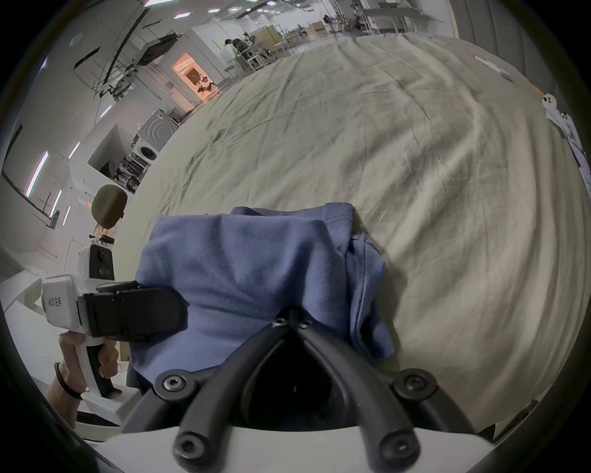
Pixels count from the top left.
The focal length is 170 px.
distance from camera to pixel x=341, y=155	14.2cm.
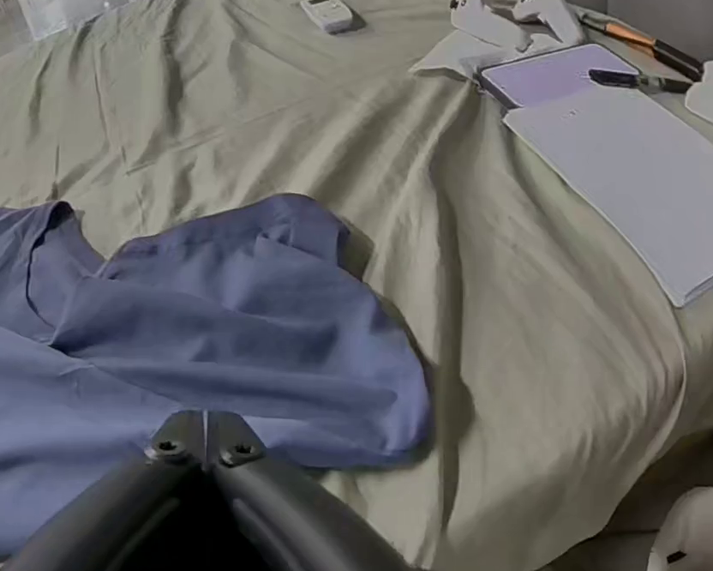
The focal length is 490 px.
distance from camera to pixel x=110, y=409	22.5cm.
